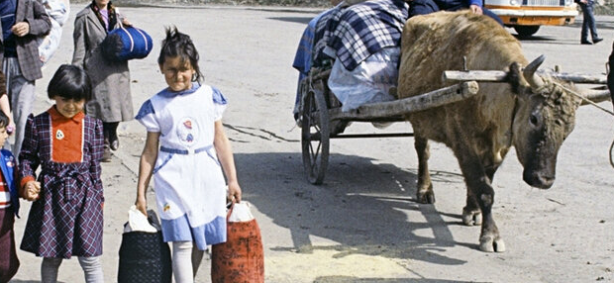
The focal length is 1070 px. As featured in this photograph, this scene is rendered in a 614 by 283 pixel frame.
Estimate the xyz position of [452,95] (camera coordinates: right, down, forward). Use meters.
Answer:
(0.92, -0.30, 6.90)

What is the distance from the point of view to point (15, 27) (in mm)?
8233

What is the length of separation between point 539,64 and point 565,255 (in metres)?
1.32

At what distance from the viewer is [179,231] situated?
521cm

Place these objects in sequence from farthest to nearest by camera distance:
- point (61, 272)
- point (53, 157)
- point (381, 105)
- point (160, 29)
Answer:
point (160, 29), point (381, 105), point (61, 272), point (53, 157)

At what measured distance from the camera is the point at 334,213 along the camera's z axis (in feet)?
26.3

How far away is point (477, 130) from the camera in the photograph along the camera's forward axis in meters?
7.39

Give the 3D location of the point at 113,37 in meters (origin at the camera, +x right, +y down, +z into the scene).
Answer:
(-1.70, -0.92, 9.27)

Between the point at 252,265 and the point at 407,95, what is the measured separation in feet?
9.50

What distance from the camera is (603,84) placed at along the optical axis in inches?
269

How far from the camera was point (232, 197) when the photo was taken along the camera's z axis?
18.0 ft

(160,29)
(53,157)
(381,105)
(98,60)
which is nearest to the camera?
(53,157)

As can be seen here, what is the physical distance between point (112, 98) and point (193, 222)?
14.8 feet

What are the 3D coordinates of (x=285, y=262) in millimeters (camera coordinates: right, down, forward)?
(-133, 747, 6614)

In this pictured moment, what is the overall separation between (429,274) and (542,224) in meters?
1.59

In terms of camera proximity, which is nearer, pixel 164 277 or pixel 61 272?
pixel 164 277

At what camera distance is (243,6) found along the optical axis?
3562 centimetres

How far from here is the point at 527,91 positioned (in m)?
6.60

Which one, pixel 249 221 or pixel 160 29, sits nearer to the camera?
pixel 249 221

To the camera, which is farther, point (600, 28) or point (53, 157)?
point (600, 28)

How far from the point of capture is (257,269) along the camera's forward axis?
5414mm

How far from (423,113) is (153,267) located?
310 cm

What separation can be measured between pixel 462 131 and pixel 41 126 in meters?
3.27
